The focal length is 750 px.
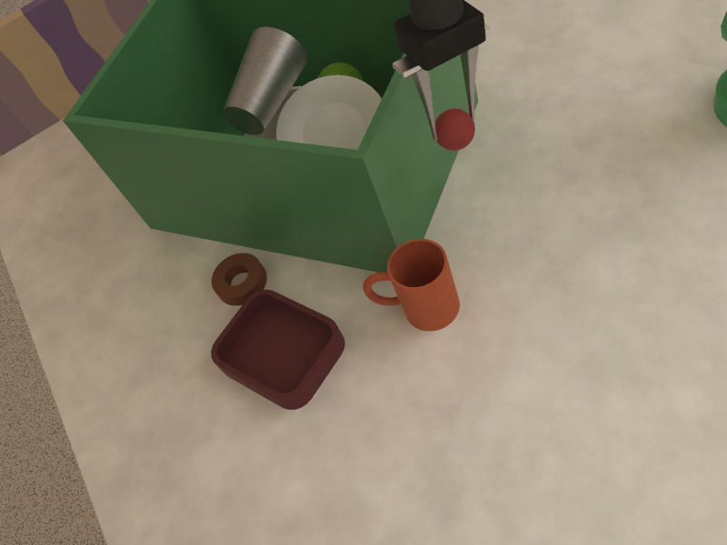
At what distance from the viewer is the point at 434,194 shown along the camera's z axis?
0.952 metres

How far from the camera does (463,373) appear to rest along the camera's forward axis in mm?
828

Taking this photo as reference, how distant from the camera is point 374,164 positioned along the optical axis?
0.767 meters

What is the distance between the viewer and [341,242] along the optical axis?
901mm

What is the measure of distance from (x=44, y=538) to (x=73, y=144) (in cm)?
85.0

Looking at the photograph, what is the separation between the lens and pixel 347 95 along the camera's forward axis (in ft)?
3.105

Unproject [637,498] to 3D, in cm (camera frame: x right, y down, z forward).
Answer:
(26.1, 21.5, 71.3)

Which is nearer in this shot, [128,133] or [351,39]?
[128,133]

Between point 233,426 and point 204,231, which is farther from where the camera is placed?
point 204,231

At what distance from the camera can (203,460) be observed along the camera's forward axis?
2.792 feet

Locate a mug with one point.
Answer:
[416, 272]

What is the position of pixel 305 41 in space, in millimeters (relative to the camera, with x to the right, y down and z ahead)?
(-82, -327, 1058)

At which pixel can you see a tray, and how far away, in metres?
[278, 349], 0.904 metres

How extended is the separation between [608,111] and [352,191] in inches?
15.75

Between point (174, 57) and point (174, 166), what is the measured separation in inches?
9.08

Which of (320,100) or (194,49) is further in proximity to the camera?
(194,49)

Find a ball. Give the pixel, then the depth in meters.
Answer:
[454,129], 0.754 meters

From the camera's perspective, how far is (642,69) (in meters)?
1.005

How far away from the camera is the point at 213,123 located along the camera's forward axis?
1.147 m

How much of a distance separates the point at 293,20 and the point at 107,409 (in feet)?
1.873
